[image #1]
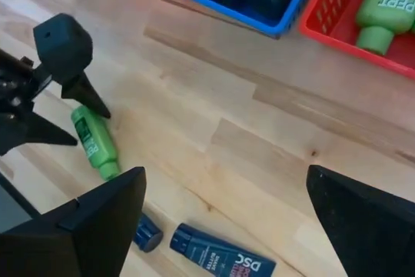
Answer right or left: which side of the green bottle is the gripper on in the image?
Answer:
right
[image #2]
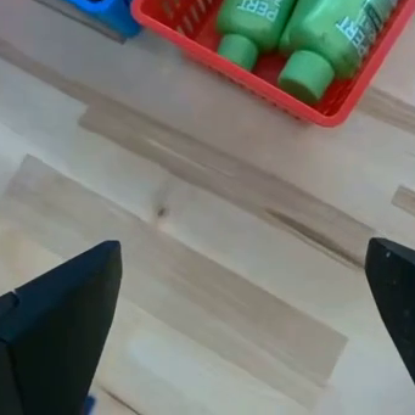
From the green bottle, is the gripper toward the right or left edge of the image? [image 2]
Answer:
left
